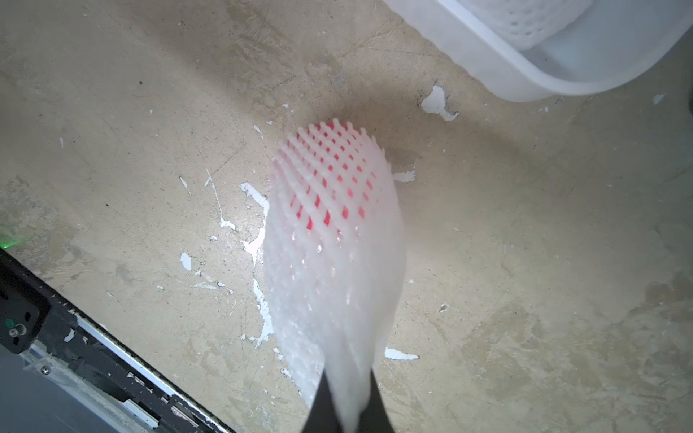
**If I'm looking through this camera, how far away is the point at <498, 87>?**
Estimated at 17.5 cm.

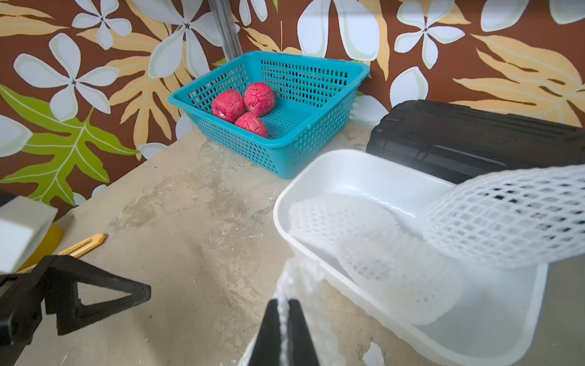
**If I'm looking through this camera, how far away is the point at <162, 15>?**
Estimated at 50.8 cm.

